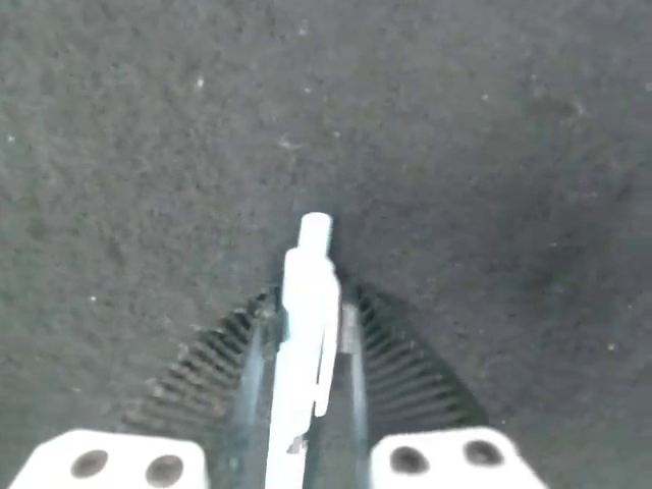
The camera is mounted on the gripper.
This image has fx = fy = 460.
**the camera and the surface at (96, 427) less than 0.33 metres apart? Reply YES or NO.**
YES

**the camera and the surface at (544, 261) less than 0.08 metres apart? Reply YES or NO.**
NO

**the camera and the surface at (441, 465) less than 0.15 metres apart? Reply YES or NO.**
YES

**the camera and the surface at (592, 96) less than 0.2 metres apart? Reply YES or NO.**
YES

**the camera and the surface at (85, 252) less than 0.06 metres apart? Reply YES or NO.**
NO

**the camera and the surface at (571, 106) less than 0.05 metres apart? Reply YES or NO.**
NO

